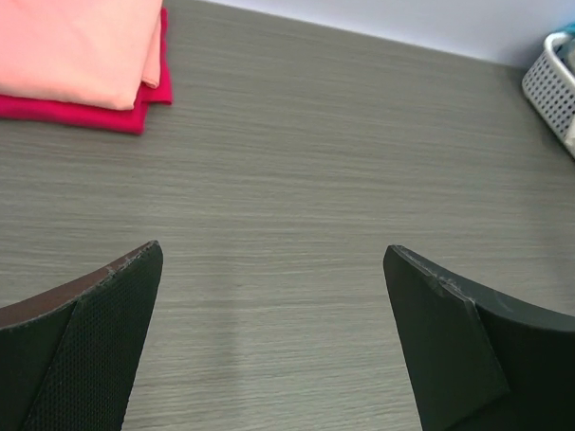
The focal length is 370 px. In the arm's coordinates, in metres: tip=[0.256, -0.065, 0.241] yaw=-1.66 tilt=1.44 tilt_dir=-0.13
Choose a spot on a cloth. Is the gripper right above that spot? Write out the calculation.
Cloth: pixel (69, 40)
Going straight down, the gripper lands at: (212, 353)
Offset right in the image: about -0.185 m
Offset up in the image: about 0.294 m
Image right, in the arm's axes = (cos(yaw), sin(yaw)) = (cos(-1.66), sin(-1.66)) = (-0.089, -0.996)
Image up, in the arm's axes = (-sin(yaw), cos(yaw)) = (0.996, -0.089)
Move = offset right * image right + offset up * image up = -0.185 * (-0.089, -0.996) + 0.294 * (0.996, -0.089) = (0.309, 0.158) m
Target = tip + move = (0.256, -0.065) + (0.309, 0.158) = (0.565, 0.093) m
Distance to move = sqrt(0.309^2 + 0.158^2) = 0.347 m
Lined up (within 0.02 m)? 0.347 >= 0.02, so no
